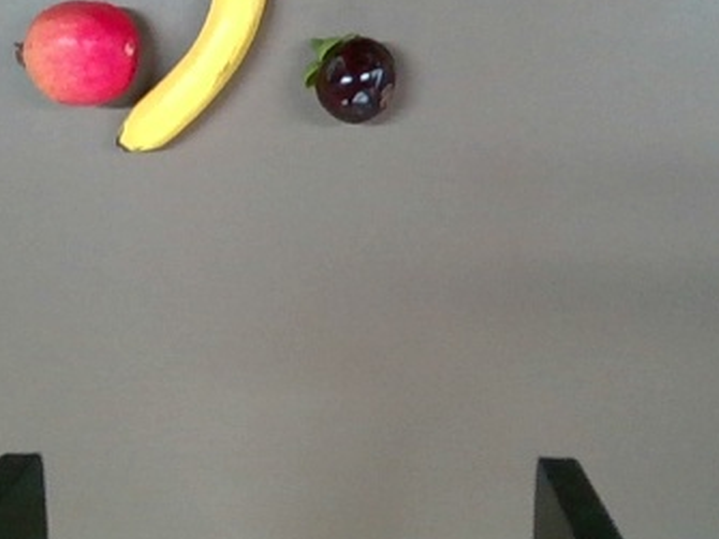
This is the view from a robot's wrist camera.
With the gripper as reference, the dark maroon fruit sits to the right.
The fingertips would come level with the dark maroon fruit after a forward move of forty-two centimetres.
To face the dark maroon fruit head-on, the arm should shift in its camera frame up.
